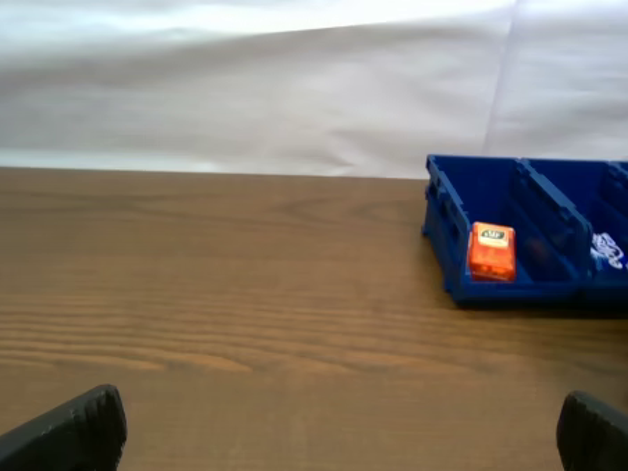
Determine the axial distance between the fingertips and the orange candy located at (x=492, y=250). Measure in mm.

284 mm

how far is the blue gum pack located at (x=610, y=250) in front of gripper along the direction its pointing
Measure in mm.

317 mm

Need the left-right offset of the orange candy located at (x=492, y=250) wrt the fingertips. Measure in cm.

right: 12.0 cm

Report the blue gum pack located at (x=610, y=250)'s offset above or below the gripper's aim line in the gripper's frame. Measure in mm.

down: 111 mm

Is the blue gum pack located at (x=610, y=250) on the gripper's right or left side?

right

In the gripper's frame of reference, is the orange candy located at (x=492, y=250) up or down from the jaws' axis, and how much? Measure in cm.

down: 9.8 cm

